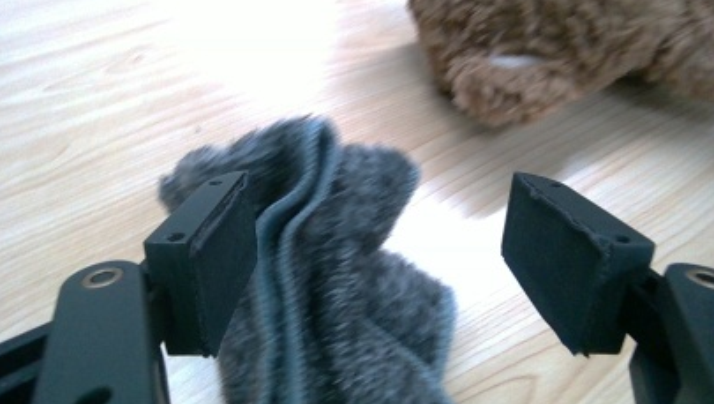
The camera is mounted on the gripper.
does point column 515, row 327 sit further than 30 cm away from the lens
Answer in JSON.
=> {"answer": false}
